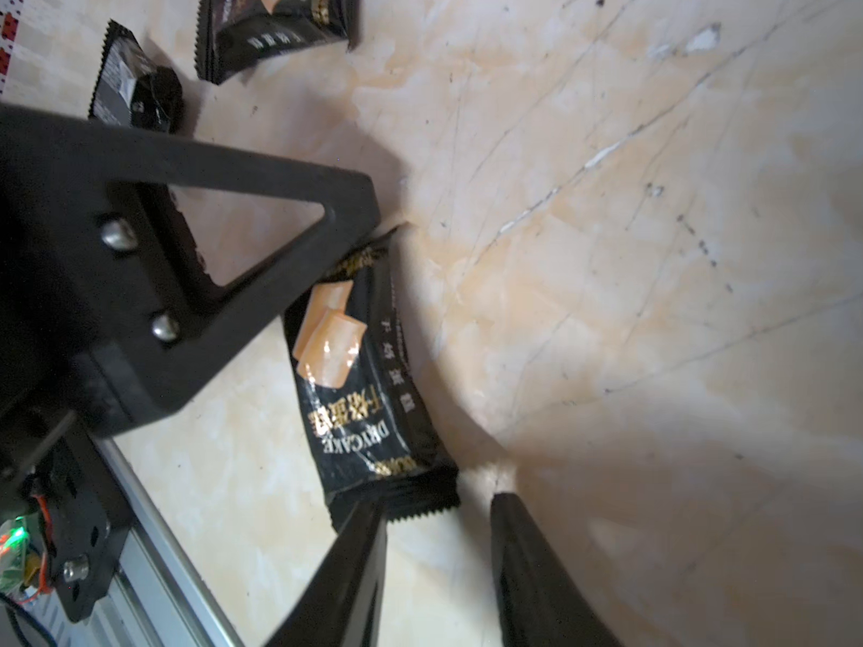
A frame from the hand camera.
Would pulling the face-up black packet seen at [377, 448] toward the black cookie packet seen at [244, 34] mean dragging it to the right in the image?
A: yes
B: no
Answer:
B
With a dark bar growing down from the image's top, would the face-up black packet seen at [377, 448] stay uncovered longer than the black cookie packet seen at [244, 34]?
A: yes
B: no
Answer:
A
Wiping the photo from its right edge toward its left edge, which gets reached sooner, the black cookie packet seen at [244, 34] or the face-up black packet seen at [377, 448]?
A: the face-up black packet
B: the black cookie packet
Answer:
A
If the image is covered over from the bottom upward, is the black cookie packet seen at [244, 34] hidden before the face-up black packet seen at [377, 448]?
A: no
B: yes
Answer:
A
